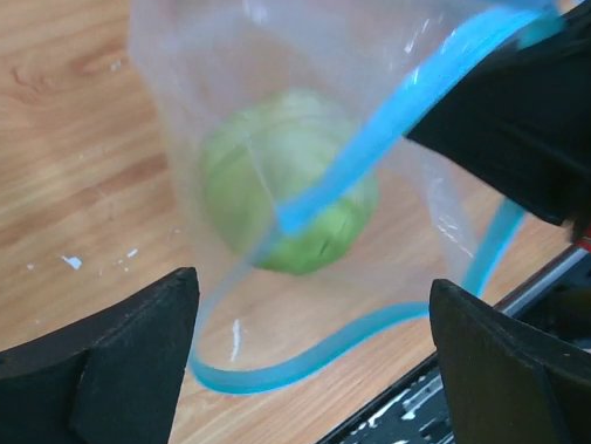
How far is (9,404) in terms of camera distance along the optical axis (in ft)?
0.199

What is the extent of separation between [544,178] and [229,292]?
267mm

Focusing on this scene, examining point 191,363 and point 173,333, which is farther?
point 191,363

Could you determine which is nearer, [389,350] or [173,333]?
[173,333]

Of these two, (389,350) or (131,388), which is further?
(389,350)

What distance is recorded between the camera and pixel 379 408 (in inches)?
15.69

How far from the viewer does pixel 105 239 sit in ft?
1.160

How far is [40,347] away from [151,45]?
0.349m

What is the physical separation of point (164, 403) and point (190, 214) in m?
0.263

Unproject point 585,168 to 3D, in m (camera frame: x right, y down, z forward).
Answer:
(0.095, -0.018, 0.145)

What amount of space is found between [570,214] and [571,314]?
334 mm

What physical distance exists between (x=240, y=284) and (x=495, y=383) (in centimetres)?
29.8

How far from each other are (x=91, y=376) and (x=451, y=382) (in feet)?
0.297

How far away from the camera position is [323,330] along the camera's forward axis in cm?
39.3

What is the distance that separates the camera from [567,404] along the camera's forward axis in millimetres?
66

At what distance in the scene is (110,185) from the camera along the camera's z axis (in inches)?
14.17

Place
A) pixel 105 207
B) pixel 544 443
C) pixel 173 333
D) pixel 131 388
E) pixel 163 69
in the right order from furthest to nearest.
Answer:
pixel 163 69 → pixel 105 207 → pixel 173 333 → pixel 131 388 → pixel 544 443

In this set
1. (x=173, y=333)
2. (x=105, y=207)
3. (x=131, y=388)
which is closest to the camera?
(x=131, y=388)

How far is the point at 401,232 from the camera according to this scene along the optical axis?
0.427 metres

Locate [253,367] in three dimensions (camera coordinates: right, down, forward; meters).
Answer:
(-0.034, 0.118, 0.372)

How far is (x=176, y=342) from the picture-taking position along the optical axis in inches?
5.12

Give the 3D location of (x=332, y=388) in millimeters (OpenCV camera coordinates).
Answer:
(32, 143, 388)

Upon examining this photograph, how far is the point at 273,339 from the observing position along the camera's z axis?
14.93 inches
